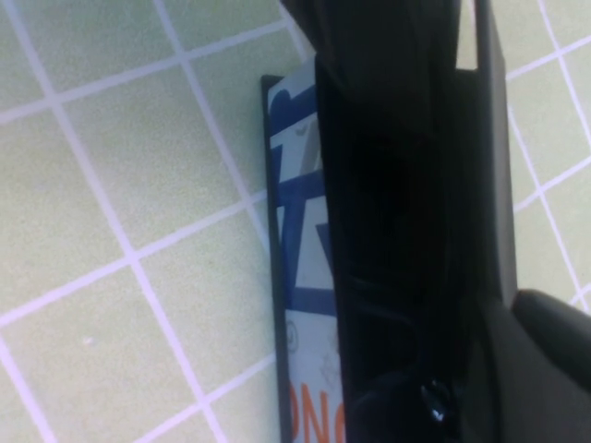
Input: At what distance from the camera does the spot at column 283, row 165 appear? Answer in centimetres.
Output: 17.0
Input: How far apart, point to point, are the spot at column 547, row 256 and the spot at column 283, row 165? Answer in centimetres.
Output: 12.3
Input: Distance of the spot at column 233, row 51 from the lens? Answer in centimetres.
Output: 17.6
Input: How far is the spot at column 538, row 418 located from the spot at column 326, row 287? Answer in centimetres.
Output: 8.5
